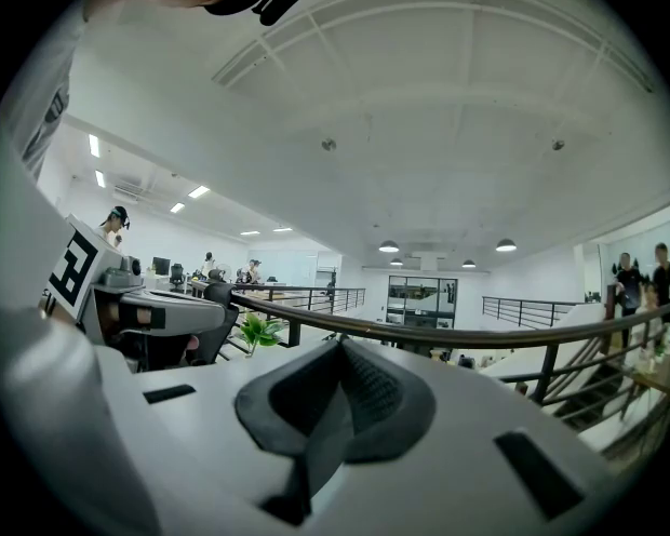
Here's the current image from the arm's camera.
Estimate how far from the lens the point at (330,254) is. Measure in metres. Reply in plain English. Maybe 5.86 metres.
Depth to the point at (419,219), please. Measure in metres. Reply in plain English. 4.40 metres from the camera.
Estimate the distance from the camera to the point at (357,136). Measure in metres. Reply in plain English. The depth is 2.20 metres.
